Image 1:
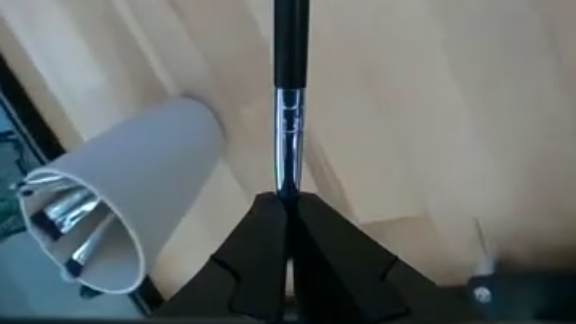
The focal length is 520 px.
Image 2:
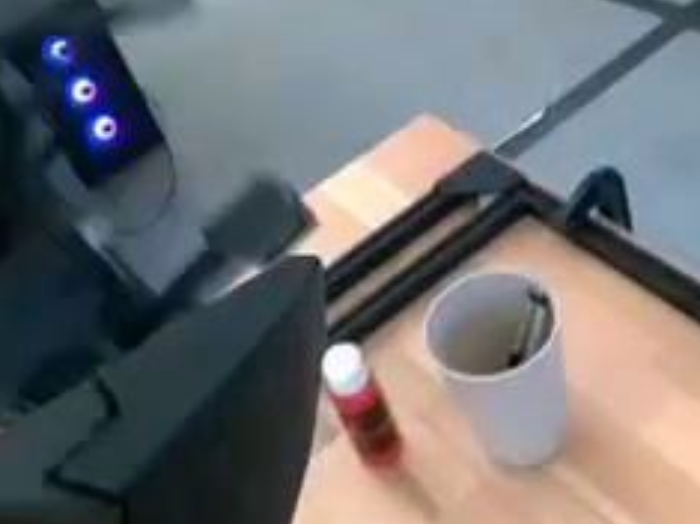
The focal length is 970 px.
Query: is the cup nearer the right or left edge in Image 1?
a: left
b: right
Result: a
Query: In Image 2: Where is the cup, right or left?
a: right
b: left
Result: a
